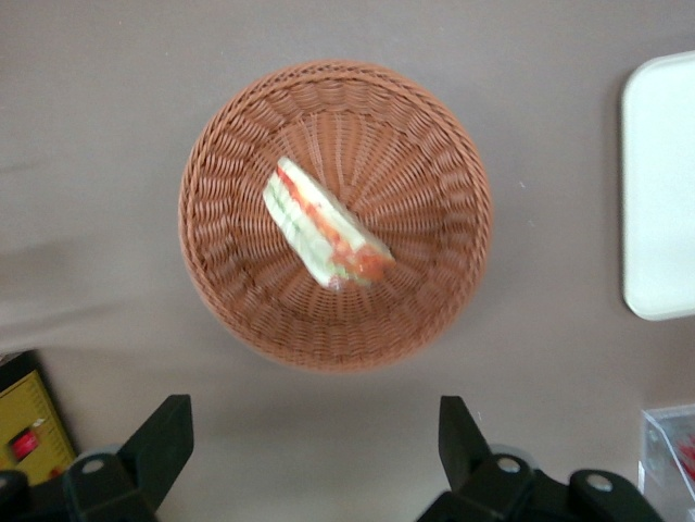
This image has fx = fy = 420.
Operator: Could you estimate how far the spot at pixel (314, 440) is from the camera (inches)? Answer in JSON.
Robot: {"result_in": 20.3}
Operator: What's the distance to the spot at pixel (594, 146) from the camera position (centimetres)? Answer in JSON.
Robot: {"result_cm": 42.4}
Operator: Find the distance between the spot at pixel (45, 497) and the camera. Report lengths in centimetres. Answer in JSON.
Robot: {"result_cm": 10.0}
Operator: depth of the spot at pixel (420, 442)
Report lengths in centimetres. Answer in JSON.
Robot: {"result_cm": 51.5}
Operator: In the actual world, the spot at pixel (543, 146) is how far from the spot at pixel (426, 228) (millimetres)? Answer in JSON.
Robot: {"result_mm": 144}
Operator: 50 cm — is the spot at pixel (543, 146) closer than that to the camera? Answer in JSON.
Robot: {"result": true}
